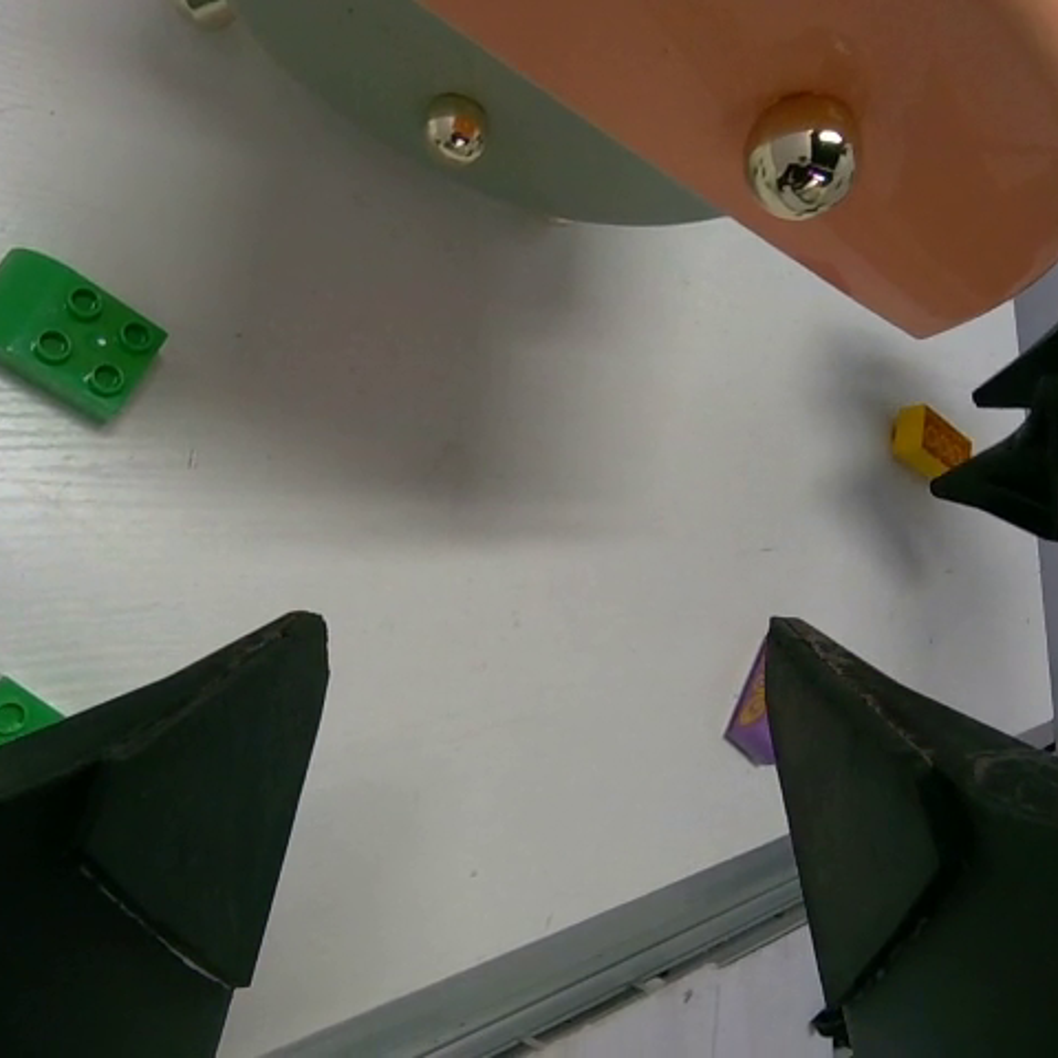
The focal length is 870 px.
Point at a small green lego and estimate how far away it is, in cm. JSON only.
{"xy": [38, 318], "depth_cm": 24.6}
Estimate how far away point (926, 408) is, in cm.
55.5
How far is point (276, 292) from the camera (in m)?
0.31
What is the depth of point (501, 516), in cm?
36.7
